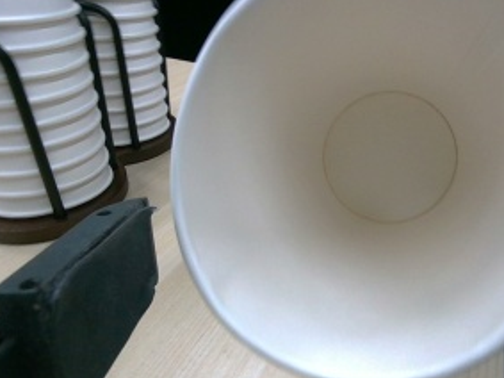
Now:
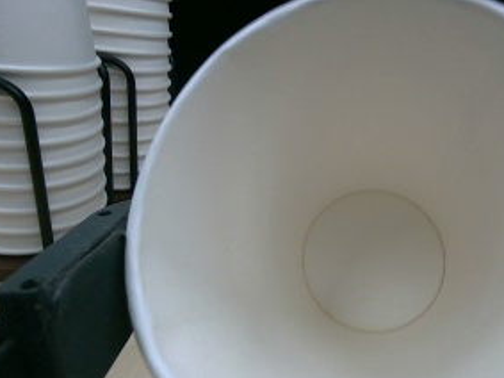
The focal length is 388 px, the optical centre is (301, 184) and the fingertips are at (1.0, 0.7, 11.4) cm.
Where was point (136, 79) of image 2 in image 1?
[120, 26]
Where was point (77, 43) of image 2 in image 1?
out of view
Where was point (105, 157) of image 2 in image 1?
[101, 112]
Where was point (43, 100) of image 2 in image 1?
[25, 54]
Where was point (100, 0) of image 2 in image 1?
out of view
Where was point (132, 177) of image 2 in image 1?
[132, 132]
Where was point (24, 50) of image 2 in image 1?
out of view
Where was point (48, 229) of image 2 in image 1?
[55, 189]
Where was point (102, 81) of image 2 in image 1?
[84, 30]
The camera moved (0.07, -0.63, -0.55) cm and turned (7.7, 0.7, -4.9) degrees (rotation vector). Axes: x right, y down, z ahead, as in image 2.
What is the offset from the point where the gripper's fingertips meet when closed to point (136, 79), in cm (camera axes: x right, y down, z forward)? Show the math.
In image 1: (120, 26)
Lens distortion: small
Corrected for the turn = (120, 26) rotated by (-7.7, -0.7, 4.9) degrees = (134, 69)
Disparity in y = 69 − 79 = -10 px
Pixels from centre = 69 − 184 = -115 px
Depth = (focal length × move down − pixels from centre × move ahead) ÷ disparity = (388 × (-0.63) − (-115) × (-0.55)) ÷ (-10) = (-244.44 − 63.25) ÷ (-10) = -307.69 ÷ (-10) = 30.8 cm
Right of the camera = (x − centre x) × depth ÷ focal length = (136 − 301) × 30.8 ÷ 388 = -13.1 cm
Down from the camera = (y − centre y) × depth ÷ focal length = (79 − 184) × 30.8 ÷ 388 = -8.3 cm
From the fingertips = (right, down, depth) − fingertips = (-13.1, -8.3, 30.8) − (1.0, 0.7, 11.4) = (-14.1, -9.0, 19.4) cm
If I closed now, would that point be between the fingertips? no
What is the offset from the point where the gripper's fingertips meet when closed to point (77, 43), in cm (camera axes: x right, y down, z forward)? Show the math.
In image 1: out of view, so can't triangulate
Estimated depth ≈ 22.7 cm
Right of the camera = (x − centre x) × depth ÷ focal length = (77 − 301) × 22.7 ÷ 388 = -13.1 cm
Down from the camera = (y − centre y) × depth ÷ focal length = (43 − 184) × 22.7 ÷ 388 = -8.2 cm
From the fingertips = (right, down, depth) − fingertips = (-13.1, -8.2, 22.7) − (1.0, 0.7, 11.4) = (-14.1, -8.9, 11.3) cm
If I closed now, would that point be between the fingertips? no
